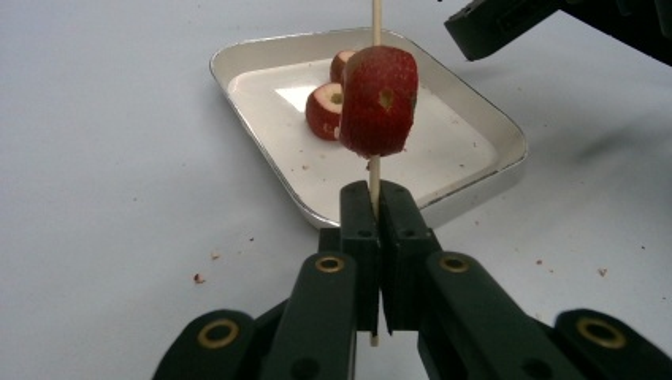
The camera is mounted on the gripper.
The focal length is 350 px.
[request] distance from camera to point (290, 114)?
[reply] Along the camera's viewing axis, point (290, 114) is 7.9 inches out.
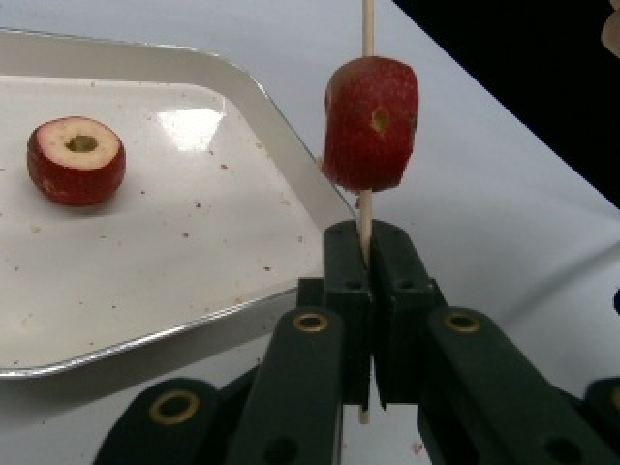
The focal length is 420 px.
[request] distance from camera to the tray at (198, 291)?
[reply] Along the camera's viewing axis, the tray at (198, 291) is 6.0 inches out.
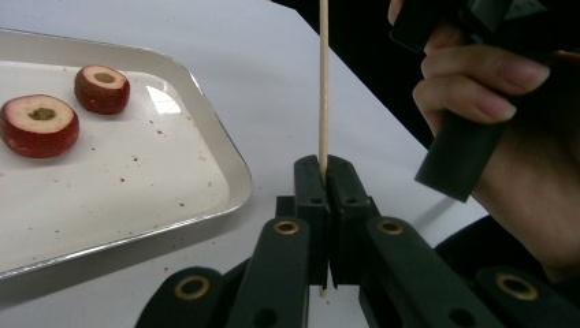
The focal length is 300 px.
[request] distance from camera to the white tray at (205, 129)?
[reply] Along the camera's viewing axis, the white tray at (205, 129) is 8.5 inches out.
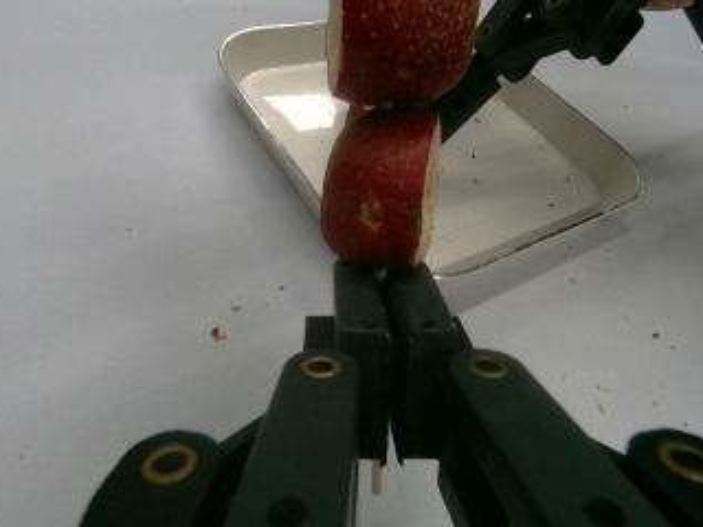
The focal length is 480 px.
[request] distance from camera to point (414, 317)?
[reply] Along the camera's viewing axis, point (414, 317) is 3.1 inches out.
